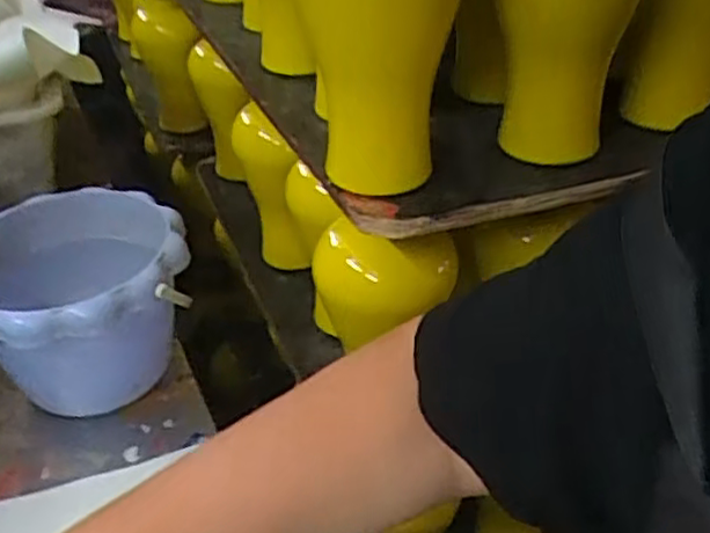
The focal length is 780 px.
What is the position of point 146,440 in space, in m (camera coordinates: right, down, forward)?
(-0.143, 0.120, 0.539)

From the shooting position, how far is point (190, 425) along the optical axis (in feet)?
1.788

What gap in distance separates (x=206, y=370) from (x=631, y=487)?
2.404 feet

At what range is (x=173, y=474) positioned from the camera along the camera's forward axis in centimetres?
37.0

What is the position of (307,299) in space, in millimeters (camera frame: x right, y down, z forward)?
(-49, 34, 800)

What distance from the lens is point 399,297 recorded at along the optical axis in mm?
555

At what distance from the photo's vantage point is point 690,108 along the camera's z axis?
1.861 feet

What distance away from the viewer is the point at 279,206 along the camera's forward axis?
83.5 cm

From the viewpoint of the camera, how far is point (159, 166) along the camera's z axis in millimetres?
1163

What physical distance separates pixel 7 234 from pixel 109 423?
16.1cm

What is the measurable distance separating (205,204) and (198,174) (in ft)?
0.216

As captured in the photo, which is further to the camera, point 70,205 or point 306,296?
point 306,296

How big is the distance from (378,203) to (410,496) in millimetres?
176

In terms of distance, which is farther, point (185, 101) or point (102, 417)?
point (185, 101)

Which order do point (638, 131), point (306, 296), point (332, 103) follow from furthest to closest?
point (306, 296)
point (638, 131)
point (332, 103)

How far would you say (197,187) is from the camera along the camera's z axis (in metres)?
1.156

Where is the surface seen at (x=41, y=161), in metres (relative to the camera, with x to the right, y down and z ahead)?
(-0.291, -0.097, 0.730)

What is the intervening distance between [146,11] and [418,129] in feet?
1.988

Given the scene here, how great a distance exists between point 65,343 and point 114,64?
3.979 ft

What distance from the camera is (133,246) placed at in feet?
1.999

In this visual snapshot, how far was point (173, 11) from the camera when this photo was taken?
3.297 feet

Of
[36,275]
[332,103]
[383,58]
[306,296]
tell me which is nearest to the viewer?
[383,58]

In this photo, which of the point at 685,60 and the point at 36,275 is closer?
the point at 685,60
